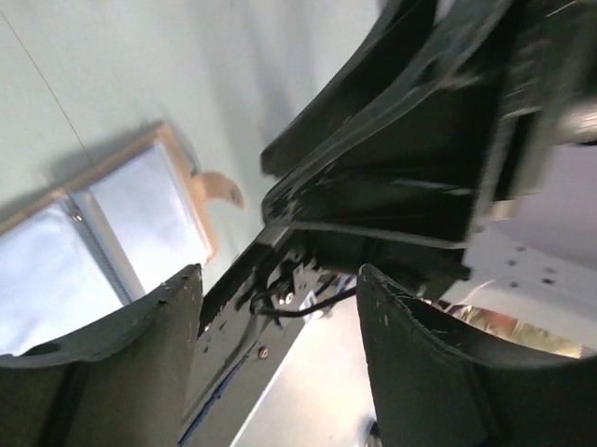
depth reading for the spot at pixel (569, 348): 33 cm
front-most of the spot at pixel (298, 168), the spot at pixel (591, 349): the spot at pixel (298, 168)
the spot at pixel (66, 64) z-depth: 19 cm
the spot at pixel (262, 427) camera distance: 40 cm
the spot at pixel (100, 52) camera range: 21 cm
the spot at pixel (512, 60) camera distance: 12 cm
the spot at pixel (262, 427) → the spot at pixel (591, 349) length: 29 cm
